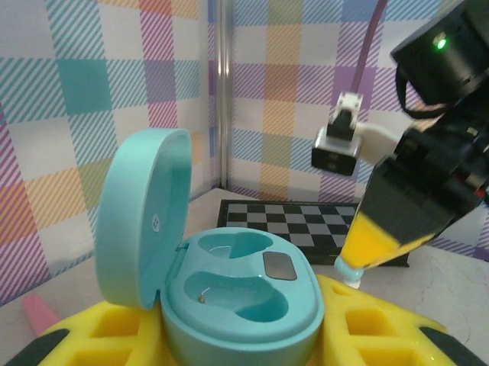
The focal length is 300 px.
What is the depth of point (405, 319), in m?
0.063
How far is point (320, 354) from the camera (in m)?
0.061
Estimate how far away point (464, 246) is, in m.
0.647
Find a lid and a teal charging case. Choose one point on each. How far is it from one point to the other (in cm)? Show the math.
Lid: at (143, 206), depth ≈ 5.4 cm
Teal charging case: at (237, 290), depth ≈ 7.5 cm
Gap in the image plane ≈ 2.8 cm
Depth gap = 7.5 - 5.4 = 2.1 cm
Straight-line distance = √(gap in the image plane² + depth gap²) = √(2.8² + 2.1²) = 3.5 cm
